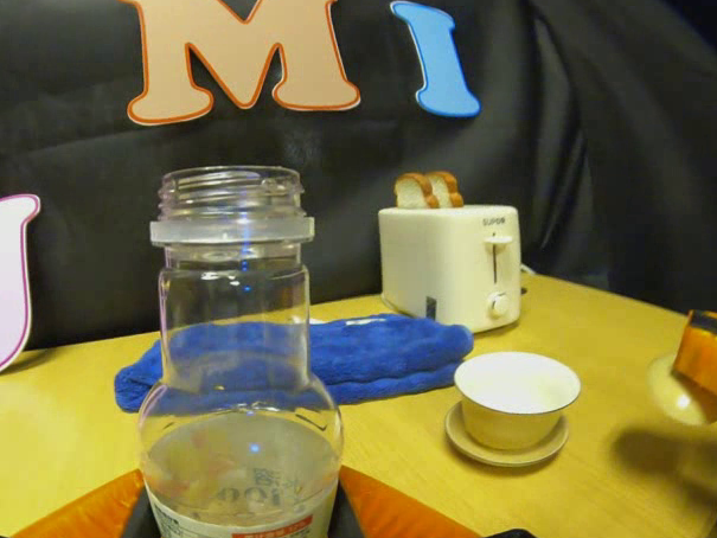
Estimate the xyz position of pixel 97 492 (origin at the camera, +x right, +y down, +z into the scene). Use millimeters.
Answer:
(-76, 80, 77)

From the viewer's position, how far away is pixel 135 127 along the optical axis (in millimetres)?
408

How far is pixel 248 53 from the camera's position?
45.1 centimetres

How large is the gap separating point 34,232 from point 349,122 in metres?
0.49

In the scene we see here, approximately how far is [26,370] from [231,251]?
1.589 ft

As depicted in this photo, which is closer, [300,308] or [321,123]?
[300,308]

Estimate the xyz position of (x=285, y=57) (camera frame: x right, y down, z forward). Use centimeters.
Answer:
(-8.0, -36.0, 47.9)

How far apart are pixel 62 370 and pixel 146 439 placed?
1.337 feet

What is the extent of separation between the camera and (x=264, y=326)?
0.255 feet

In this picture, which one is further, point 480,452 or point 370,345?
point 370,345

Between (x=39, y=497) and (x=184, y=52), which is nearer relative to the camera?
(x=39, y=497)

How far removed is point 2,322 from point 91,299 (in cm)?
13.8

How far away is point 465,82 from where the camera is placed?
63.1cm

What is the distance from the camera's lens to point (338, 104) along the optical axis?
1.750 feet

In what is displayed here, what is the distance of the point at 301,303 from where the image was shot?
0.09 meters

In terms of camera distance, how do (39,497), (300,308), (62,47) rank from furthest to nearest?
(62,47) > (39,497) > (300,308)

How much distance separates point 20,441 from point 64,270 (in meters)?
0.30

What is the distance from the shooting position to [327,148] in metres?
0.54

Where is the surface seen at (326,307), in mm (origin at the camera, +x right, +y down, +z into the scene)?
(-49, 67, 582)

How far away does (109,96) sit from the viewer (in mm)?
381

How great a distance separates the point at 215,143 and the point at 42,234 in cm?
28.0

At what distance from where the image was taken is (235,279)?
0.07 m

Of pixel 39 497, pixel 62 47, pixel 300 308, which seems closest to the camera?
pixel 300 308
